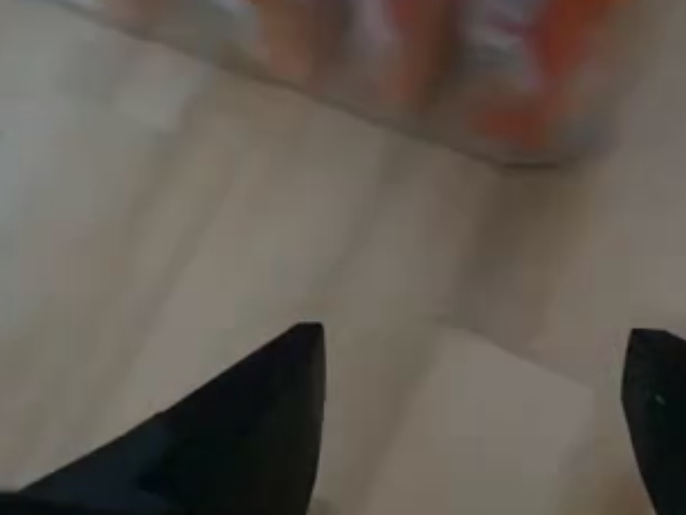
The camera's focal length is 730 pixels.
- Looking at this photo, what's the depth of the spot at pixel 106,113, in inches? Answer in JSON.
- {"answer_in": 8.8}
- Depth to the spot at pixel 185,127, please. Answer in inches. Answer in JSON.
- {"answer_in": 8.5}
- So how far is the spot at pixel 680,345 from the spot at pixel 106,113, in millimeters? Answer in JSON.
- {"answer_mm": 182}
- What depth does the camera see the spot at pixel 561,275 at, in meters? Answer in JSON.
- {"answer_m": 0.181}
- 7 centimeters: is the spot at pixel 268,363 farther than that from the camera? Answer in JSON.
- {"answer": true}
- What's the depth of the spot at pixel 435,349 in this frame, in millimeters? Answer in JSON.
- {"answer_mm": 183}
